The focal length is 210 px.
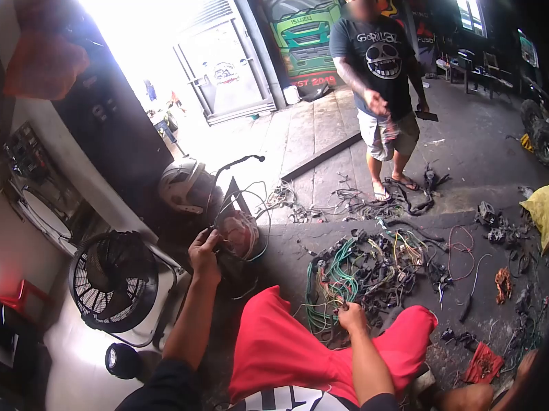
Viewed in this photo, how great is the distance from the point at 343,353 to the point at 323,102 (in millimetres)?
3682

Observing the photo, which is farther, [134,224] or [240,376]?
[134,224]

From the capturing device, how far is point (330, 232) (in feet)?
4.106

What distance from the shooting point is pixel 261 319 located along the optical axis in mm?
497

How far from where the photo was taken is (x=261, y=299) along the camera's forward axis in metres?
0.560

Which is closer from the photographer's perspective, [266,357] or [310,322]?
[266,357]

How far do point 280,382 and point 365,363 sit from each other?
0.198 meters

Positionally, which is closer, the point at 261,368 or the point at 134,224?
the point at 261,368

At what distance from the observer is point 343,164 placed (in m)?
2.103

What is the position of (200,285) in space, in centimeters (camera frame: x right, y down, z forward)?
(-14.0, 15.6, 37.1)

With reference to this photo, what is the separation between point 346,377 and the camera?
1.142 feet

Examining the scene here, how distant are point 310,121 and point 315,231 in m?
2.249

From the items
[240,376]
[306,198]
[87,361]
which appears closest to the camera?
[240,376]

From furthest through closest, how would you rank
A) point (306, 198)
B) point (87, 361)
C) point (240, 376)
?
point (306, 198) → point (87, 361) → point (240, 376)

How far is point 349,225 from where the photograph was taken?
4.012 feet

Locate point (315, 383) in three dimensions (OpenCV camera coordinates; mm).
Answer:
(109, 408, 355)

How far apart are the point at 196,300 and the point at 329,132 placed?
8.906 ft

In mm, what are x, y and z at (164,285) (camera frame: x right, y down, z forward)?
(-646, 483, 1081)

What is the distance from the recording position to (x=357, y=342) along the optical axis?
1.322ft

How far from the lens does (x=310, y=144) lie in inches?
101.30

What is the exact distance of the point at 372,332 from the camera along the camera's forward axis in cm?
78.4

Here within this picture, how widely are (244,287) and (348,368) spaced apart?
847 mm

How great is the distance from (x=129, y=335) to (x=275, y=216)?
158.9cm
